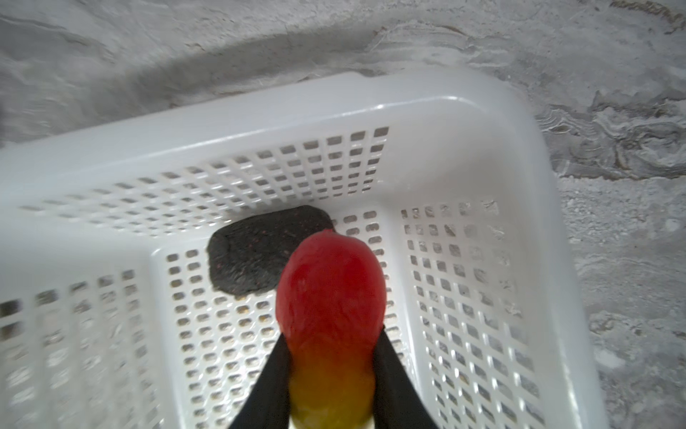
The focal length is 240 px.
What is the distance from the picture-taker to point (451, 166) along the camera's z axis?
4.46 inches

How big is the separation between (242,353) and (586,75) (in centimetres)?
34.5

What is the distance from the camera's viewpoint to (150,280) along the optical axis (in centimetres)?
18.3

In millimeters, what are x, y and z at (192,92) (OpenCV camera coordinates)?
(-113, -88, 196)

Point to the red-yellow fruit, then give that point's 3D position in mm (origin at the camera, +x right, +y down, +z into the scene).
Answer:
(331,283), at (0, 24, 82)

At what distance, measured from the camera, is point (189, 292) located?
0.615 ft

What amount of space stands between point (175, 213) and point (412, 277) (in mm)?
162

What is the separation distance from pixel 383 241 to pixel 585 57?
217 mm

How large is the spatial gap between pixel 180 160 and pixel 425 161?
0.363ft

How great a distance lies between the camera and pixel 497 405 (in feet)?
0.394

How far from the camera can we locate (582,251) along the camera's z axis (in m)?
0.193

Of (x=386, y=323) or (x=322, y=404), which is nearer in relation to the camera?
(x=322, y=404)

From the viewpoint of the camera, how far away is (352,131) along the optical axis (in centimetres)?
10.0

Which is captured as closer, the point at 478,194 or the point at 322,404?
the point at 322,404

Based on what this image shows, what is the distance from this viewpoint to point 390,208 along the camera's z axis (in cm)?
18.1

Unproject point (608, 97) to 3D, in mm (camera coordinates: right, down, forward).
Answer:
(225, -84, 194)

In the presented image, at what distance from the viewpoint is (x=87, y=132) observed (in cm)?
8.9

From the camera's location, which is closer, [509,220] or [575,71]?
[509,220]
